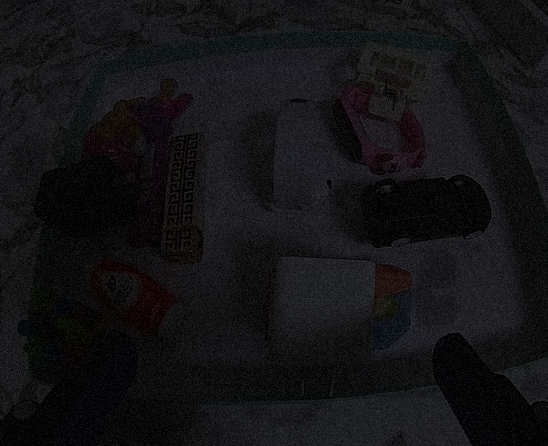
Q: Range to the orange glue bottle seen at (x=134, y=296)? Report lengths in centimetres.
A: 16.7
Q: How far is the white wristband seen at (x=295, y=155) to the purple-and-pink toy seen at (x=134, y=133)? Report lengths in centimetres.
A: 10.3
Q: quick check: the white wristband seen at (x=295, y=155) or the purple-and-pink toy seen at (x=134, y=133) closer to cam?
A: white wristband
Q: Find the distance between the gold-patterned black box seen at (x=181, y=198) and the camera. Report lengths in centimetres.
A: 19.3
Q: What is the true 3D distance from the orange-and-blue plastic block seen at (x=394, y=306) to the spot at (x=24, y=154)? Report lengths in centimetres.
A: 30.0
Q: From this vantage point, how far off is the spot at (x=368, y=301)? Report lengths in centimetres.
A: 13.3
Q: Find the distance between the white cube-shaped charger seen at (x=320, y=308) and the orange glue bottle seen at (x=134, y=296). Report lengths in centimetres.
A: 9.4
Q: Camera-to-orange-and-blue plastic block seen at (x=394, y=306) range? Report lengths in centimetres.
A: 15.6
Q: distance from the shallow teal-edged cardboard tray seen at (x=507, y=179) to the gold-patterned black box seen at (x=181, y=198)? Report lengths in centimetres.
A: 20.2
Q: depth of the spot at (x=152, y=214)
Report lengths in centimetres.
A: 19.7
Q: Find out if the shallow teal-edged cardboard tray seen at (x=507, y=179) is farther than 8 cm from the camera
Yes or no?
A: Yes
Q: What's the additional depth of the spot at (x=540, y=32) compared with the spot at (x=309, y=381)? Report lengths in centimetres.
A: 5.5
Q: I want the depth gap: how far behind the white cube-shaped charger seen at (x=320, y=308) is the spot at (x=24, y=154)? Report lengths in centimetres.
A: 11.5
